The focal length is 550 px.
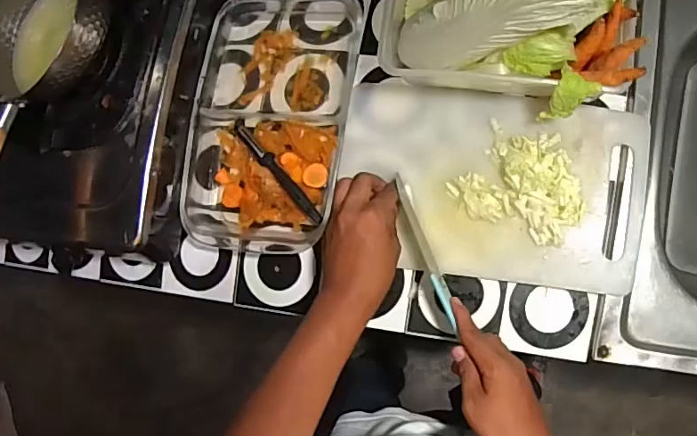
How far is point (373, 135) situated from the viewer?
600 mm

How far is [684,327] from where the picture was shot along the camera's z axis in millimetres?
512

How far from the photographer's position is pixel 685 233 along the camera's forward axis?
557 mm

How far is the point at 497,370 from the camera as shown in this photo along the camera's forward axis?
464 millimetres

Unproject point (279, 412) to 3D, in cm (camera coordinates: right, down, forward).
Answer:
(-6.0, 15.4, 42.7)

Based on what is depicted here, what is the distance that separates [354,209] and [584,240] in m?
0.240

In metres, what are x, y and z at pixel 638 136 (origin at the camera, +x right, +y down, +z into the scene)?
(0.301, -0.098, 0.525)

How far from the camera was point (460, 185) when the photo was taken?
55.9cm

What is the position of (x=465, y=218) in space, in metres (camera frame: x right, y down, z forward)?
(0.120, 0.000, 0.558)

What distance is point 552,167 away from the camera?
1.738ft

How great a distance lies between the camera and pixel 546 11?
1.345 feet

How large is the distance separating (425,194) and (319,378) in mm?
226

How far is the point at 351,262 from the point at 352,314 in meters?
0.046

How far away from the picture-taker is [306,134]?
609 mm

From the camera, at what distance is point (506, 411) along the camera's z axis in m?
0.444
